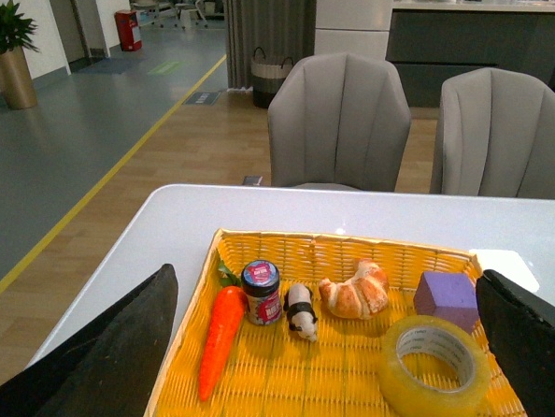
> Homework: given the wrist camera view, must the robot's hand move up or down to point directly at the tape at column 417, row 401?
Down
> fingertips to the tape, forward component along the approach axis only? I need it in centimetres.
~14.2 centimetres
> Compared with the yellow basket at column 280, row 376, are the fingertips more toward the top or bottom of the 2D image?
Top
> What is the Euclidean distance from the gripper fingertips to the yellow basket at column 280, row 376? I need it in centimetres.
~37.8 centimetres
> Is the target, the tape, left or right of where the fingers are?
Right
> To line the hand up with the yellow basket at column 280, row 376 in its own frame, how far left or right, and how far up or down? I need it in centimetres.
Left 1.8 centimetres and down 32.4 centimetres
